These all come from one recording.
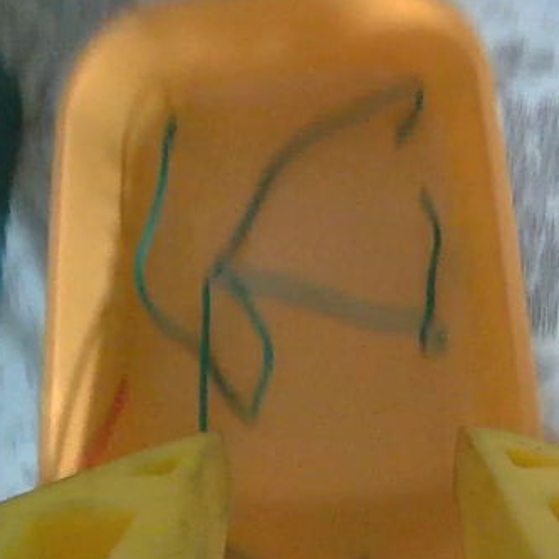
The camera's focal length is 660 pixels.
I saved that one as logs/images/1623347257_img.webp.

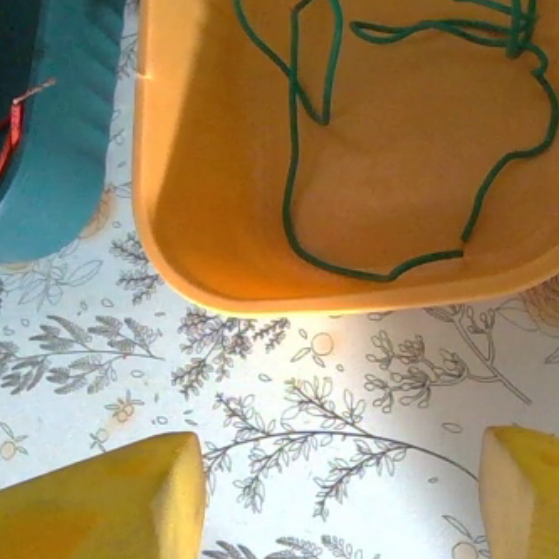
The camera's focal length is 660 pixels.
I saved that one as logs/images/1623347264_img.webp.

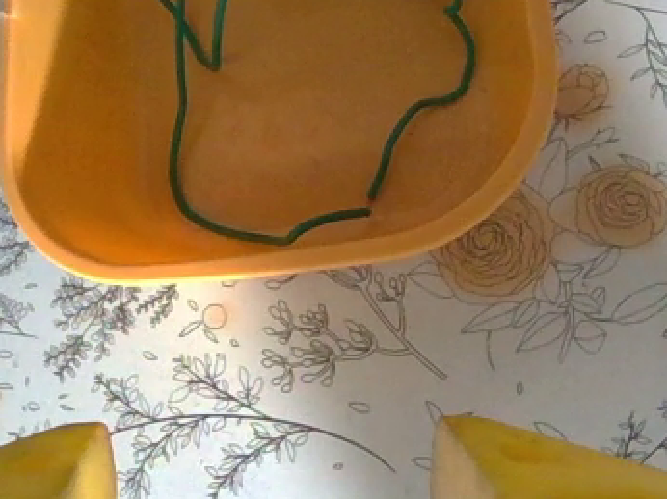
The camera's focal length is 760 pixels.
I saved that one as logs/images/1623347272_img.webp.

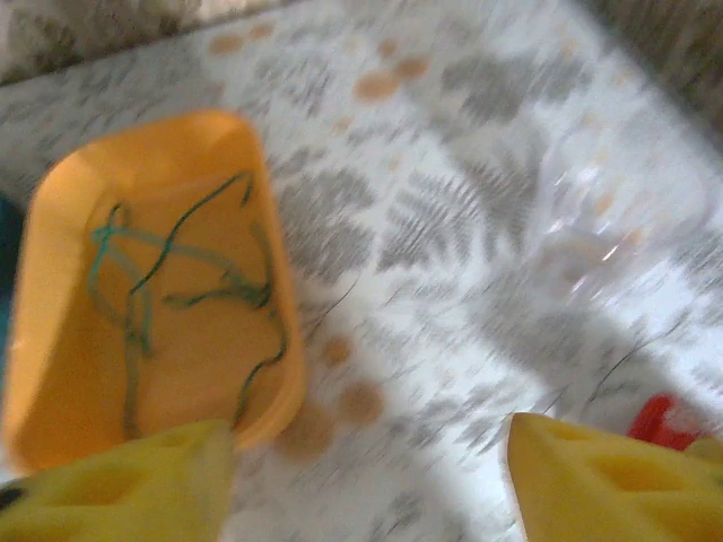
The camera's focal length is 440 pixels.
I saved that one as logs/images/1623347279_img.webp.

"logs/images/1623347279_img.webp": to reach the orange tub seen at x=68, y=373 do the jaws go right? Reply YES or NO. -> NO.
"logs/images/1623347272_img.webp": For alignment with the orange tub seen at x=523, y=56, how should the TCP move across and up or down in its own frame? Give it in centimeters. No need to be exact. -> Right 7cm, up 2cm.
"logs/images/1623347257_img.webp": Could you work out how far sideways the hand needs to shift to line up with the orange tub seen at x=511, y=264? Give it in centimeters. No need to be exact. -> Right 6cm.
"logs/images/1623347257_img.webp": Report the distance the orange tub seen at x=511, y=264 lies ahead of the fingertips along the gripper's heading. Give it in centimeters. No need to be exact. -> Around 12cm.
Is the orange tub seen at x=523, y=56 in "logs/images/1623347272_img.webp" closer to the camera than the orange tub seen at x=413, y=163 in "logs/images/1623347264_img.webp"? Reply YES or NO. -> YES.
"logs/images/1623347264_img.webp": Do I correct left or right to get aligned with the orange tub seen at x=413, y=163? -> Right.
